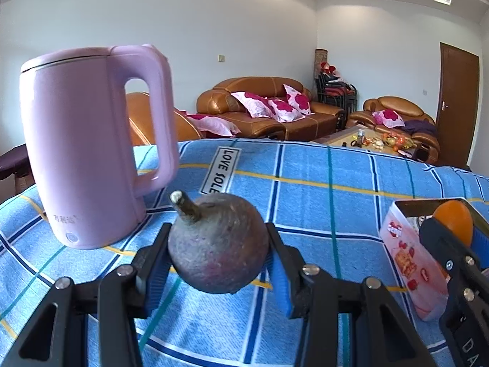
For a 90 mm opening, is the dull purple-brown round fruit @ (219,246) narrow enough? Answer yes or no. Answer: Yes.
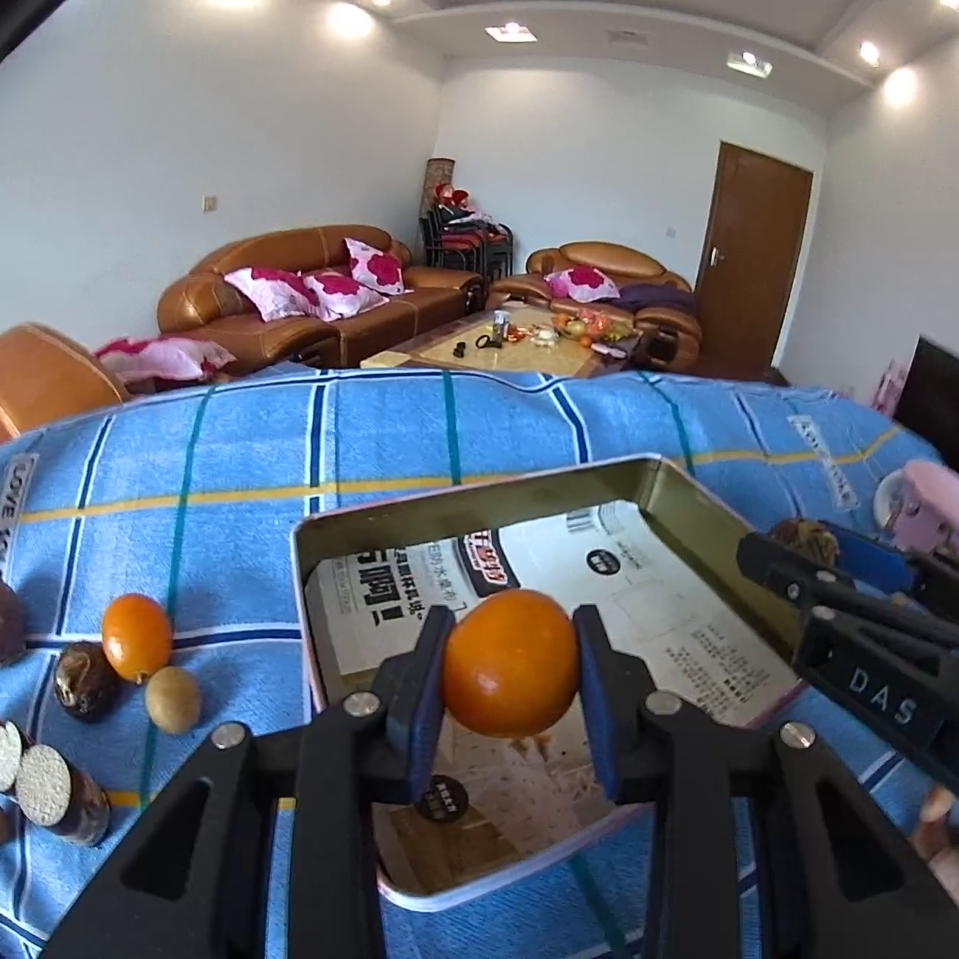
For a 68 mm opening, is the orange @ (510,663) narrow enough? Answer yes or no. Answer: Yes.
